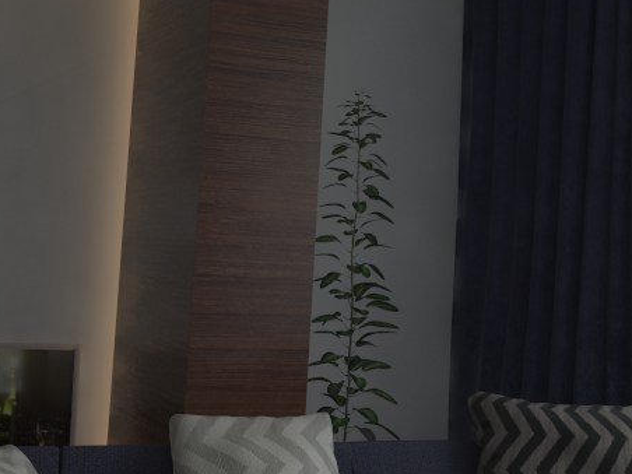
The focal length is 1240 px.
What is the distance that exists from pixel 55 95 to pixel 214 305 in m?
1.47

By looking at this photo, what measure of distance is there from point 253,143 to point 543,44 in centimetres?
162

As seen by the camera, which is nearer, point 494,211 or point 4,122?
point 4,122

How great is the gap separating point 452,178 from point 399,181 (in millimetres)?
287

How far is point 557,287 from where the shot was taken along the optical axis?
507 centimetres

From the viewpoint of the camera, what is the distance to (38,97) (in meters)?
5.30

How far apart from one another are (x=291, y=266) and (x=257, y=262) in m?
0.13

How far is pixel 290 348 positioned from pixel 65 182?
1.44m

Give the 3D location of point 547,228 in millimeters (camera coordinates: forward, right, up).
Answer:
(5221, 980, 37)

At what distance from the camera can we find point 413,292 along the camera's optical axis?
19.3ft

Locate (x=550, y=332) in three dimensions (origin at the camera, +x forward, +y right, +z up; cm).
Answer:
(523, 99, -40)

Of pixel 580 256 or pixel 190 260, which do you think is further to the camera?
pixel 580 256

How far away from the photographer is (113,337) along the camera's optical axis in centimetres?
544

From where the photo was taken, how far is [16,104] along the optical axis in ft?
17.3

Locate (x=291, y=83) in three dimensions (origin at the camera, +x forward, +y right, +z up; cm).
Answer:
(450, -9, 56)

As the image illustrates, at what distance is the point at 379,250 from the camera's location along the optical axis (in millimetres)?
5801

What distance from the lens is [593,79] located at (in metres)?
4.91

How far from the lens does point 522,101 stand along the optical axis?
541cm

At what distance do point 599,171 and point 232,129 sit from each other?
1509mm

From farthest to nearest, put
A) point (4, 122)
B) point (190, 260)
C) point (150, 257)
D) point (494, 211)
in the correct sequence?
point (494, 211)
point (4, 122)
point (150, 257)
point (190, 260)

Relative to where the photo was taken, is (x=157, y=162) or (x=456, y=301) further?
(x=456, y=301)

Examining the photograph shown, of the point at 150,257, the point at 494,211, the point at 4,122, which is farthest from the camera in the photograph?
the point at 494,211

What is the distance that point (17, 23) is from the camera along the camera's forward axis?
17.3ft
